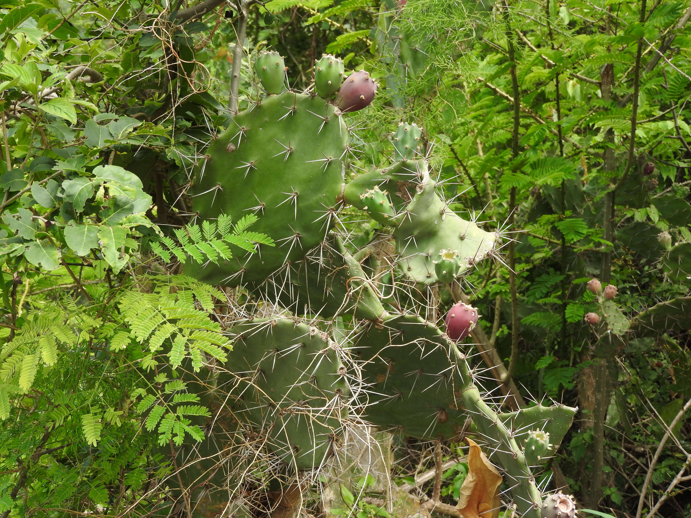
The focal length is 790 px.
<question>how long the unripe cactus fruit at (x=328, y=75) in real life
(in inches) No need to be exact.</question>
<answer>2 in</answer>
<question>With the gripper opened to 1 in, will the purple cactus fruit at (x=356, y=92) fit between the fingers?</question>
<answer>No</answer>
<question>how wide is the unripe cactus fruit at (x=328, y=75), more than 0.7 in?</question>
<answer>Yes</answer>
